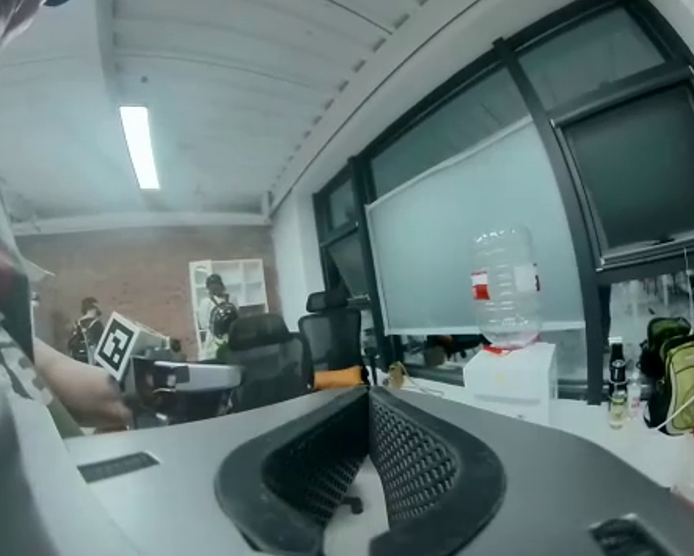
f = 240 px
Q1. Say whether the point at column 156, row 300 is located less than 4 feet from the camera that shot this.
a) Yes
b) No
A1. b

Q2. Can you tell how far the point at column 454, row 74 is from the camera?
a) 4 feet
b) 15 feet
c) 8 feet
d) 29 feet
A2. a

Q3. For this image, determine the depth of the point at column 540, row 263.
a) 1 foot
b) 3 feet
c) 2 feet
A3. b

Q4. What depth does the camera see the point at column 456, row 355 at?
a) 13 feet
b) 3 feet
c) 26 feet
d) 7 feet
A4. d

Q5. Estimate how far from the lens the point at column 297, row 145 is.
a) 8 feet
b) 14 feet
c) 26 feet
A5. a

